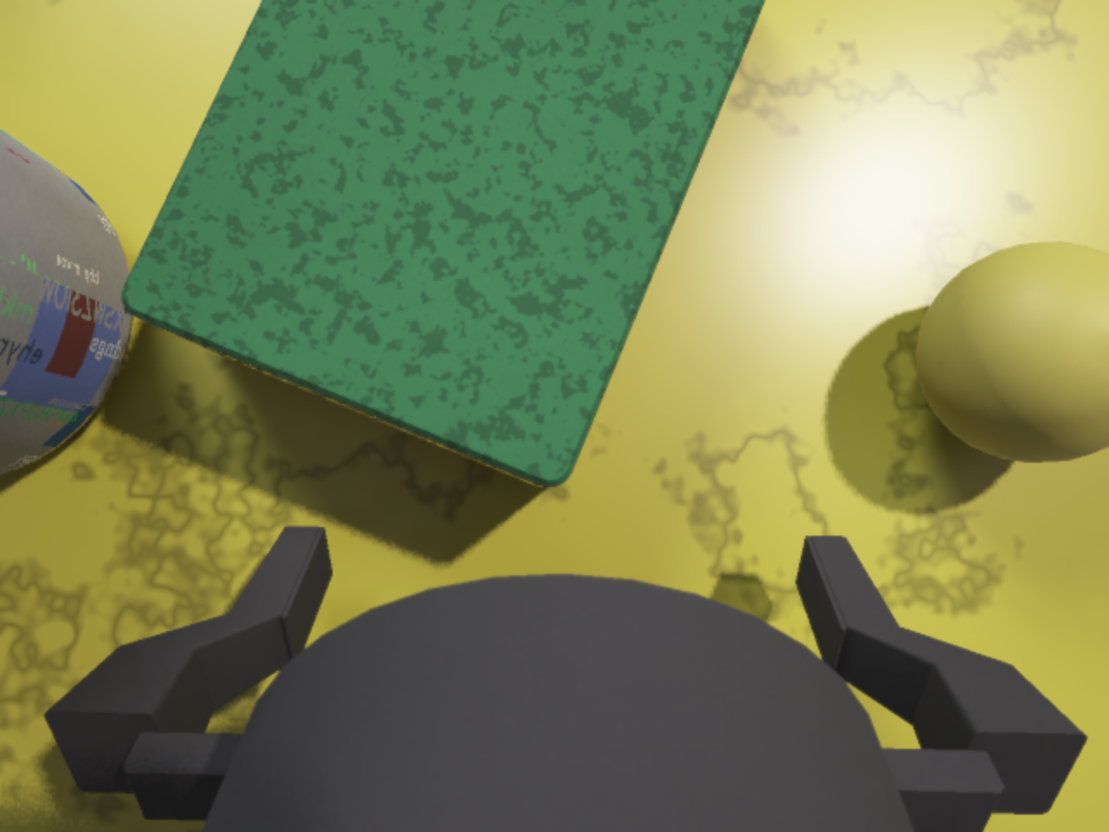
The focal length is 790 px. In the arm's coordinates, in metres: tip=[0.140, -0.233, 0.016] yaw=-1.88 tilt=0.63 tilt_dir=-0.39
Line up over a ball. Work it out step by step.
Ball: pixel (1023, 352)
Where the gripper would land if lowered vertically: (559, 548)
Offset right in the image ≈ 0.072 m
Offset up in the image ≈ 0.035 m
Image right, in the arm's axes = (cos(yaw), sin(yaw)) = (cos(-1.88), sin(-1.88)) = (-0.304, -0.953)
Image up, in the arm's axes = (-sin(yaw), cos(yaw)) = (0.953, -0.304)
Move = offset right × image right + offset up × image up = 0.072 × (-0.304, -0.953) + 0.035 × (0.953, -0.304) = (0.011, -0.079) m
Goal = tip + move = (0.140, -0.233) + (0.011, -0.079) = (0.151, -0.312) m
Length of the move = √(0.011² + (-0.079)²) = 0.080 m
Lined up to begin with (within 0.02 m)? 0.080 ≥ 0.02, so no
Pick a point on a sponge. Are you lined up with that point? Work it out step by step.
Sponge: pixel (442, 207)
Where the gripper would land if lowered vertically: (559, 548)
Offset right in the image ≈ -0.022 m
Offset up in the image ≈ 0.055 m
Image right, in the arm's axes = (cos(yaw), sin(yaw)) = (cos(-1.88), sin(-1.88)) = (-0.304, -0.953)
Image up, in the arm's axes = (-sin(yaw), cos(yaw)) = (0.953, -0.304)
Move = offset right × image right + offset up × image up = -0.022 × (-0.304, -0.953) + 0.055 × (0.953, -0.304) = (0.059, 0.004) m
Goal = tip + move = (0.140, -0.233) + (0.059, 0.004) = (0.199, -0.229) m
Length of the move = √(0.059² + 0.004²) = 0.059 m
Lined up (within 0.02 m)? 0.059 ≥ 0.02, so no
